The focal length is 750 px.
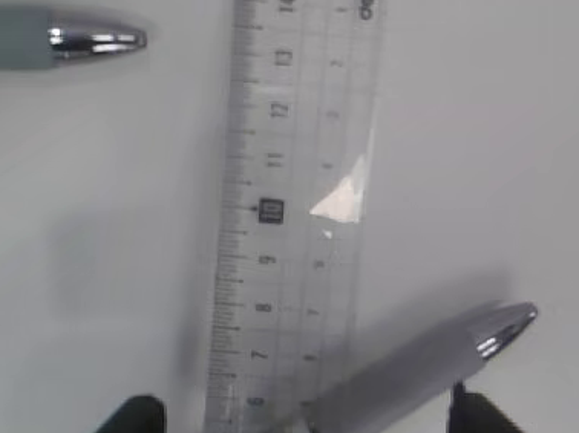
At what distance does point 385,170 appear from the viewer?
0.157m

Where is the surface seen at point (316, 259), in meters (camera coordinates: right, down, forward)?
(0.006, 0.009, 0.159)

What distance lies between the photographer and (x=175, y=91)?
14.8cm

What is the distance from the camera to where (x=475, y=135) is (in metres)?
0.158

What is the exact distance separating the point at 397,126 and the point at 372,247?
26mm

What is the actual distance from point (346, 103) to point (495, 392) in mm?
75

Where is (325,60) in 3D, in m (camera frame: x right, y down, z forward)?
(0.007, -0.031, 0.151)

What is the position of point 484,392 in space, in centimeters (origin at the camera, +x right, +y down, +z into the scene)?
(4.5, 4.1, 17.2)

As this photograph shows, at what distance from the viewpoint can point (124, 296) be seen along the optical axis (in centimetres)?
15.5

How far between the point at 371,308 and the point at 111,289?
55 mm

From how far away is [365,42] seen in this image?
0.495 ft

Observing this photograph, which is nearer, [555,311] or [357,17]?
[357,17]

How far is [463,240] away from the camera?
16.3cm

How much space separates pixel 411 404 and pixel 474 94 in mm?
68

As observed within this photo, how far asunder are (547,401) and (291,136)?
0.087 m

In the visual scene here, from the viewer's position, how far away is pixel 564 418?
17.6cm

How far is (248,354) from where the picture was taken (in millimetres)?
162

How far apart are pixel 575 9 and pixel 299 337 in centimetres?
8.8

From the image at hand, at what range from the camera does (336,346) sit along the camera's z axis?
16.4cm
